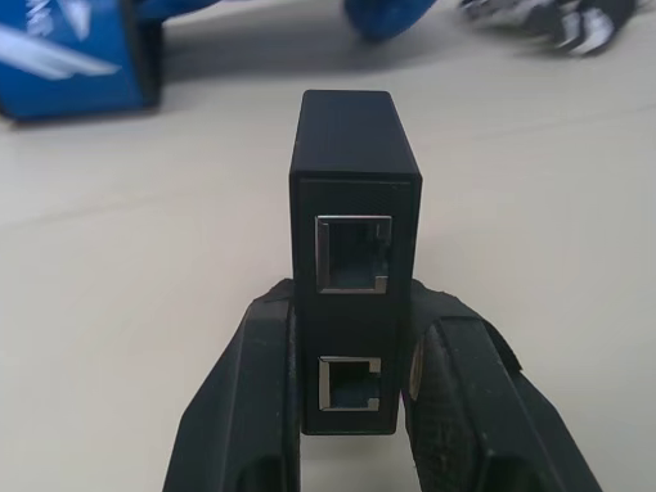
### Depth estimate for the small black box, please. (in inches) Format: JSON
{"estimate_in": 2.9}

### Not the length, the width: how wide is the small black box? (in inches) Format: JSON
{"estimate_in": 0.7}

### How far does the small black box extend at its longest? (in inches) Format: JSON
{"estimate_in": 2.6}

